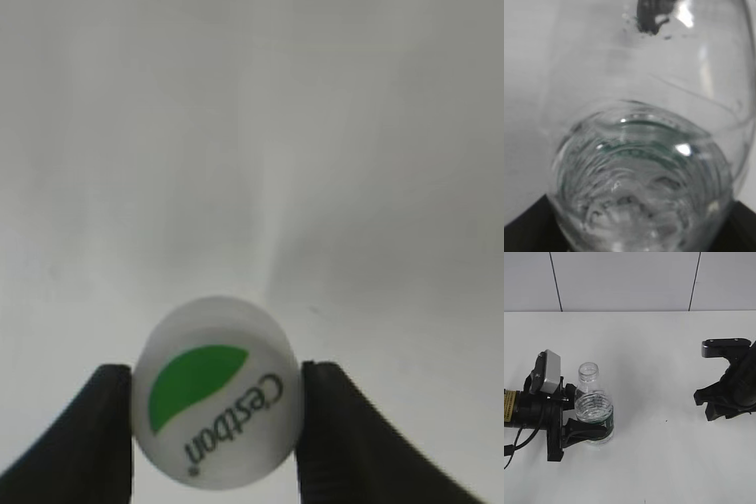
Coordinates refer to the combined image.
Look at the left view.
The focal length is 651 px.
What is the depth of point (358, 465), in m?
0.08
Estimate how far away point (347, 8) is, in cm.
11.7
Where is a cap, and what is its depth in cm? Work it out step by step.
Location: (216, 388)
Edge pixels: (132, 393), (300, 393)
Apparent size = 300 − 132 = 168 px
True size ≈ 2.7 cm
Depth = focal length × true size ÷ apparent size = 651 × 2.7 ÷ 168 = 10.5 cm
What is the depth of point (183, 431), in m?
0.10
